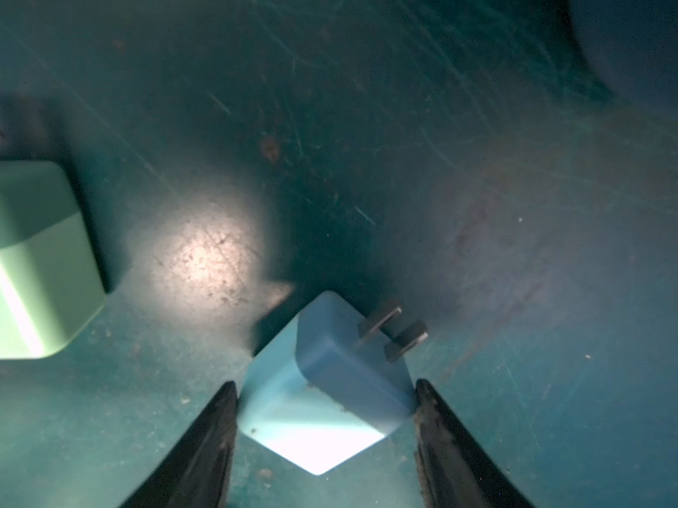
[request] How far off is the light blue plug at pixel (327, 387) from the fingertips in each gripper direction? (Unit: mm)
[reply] Left 2 millimetres, up 20 millimetres, back 9 millimetres
